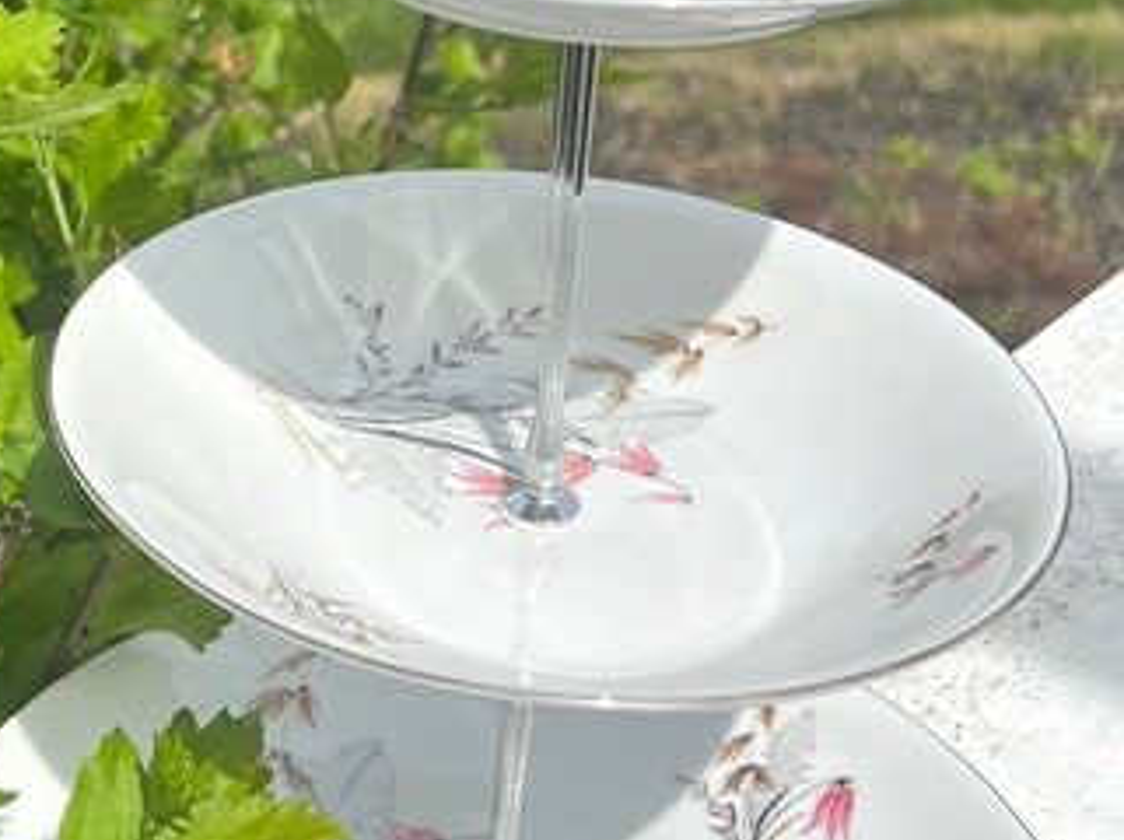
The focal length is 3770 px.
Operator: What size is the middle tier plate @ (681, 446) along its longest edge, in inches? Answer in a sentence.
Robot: The longest measurement of the middle tier plate @ (681, 446) is around 7.4 inches.
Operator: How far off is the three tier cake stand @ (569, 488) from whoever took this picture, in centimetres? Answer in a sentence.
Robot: The three tier cake stand @ (569, 488) appears at a camera distance of 70.5 centimetres.
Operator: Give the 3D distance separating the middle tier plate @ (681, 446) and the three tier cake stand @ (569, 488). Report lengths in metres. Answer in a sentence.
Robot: The vector from the middle tier plate @ (681, 446) to the three tier cake stand @ (569, 488) has a length of 0.027 metres.
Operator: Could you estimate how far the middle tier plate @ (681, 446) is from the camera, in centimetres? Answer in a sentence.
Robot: The distance between the lens and the middle tier plate @ (681, 446) is 71.8 centimetres.
